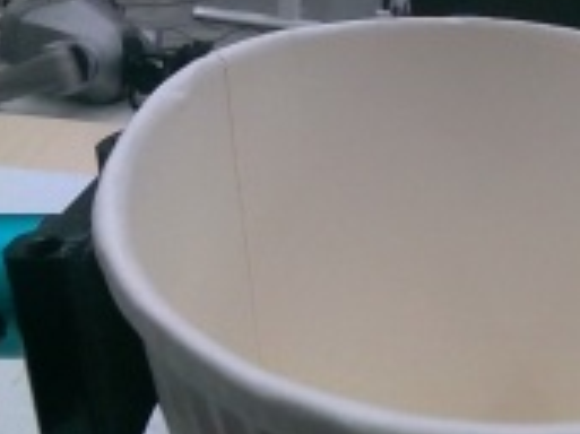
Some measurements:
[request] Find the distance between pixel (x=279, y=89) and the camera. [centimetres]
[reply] ~10.5 cm.
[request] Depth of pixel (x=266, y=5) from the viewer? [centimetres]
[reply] ~291.2 cm.
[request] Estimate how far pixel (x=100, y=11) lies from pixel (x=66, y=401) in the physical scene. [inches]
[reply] ~79.2 in.
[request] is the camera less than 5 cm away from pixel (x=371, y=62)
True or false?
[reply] False.
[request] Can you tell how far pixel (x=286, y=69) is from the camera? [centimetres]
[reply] ~10.5 cm.
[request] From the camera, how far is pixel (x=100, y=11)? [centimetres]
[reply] ~195.7 cm.
